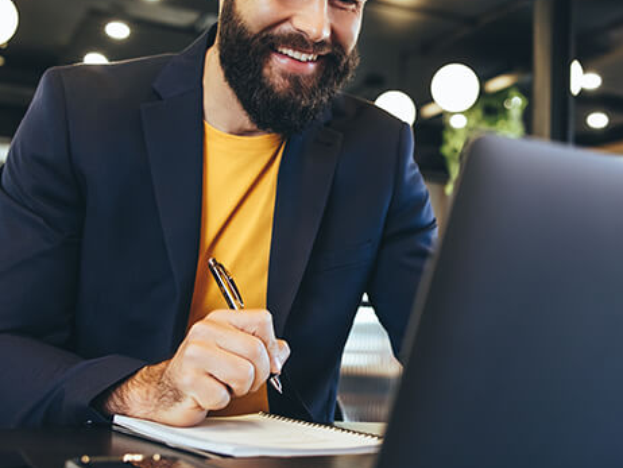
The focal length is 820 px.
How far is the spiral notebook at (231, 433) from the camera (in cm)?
80.8
